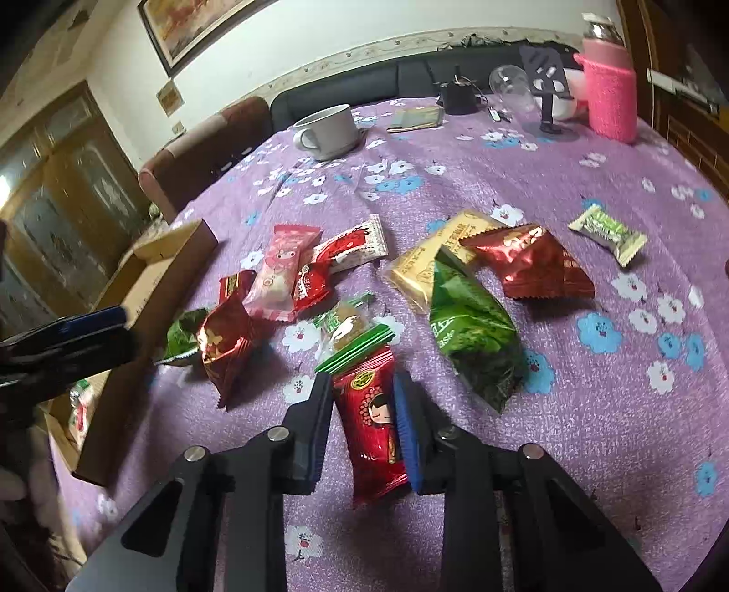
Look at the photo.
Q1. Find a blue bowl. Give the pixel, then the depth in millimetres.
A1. Blue bowl not found

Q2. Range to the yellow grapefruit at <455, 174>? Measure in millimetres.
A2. Yellow grapefruit not visible

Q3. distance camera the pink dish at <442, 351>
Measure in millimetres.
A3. Not in the image

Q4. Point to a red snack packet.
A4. <375, 428>

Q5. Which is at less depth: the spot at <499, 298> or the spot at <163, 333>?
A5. spot at <499, 298>

